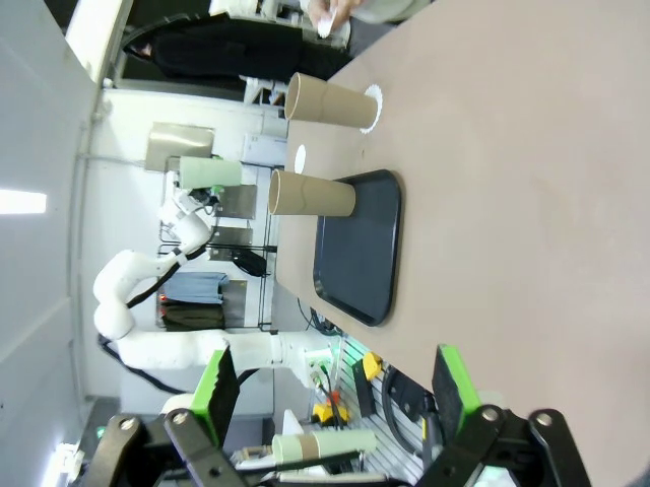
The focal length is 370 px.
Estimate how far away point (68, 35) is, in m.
3.03
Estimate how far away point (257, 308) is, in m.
4.59
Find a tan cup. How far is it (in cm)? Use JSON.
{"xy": [295, 193], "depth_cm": 64.8}
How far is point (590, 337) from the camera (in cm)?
26.1
